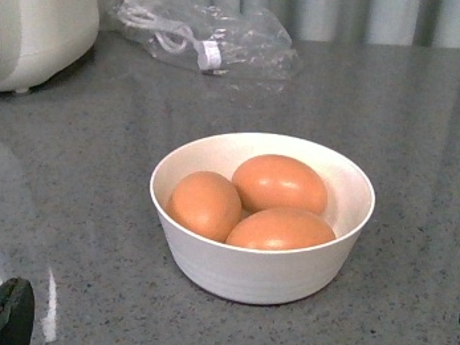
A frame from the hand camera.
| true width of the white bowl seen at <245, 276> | 11 centimetres |
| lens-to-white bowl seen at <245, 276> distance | 25 centimetres |
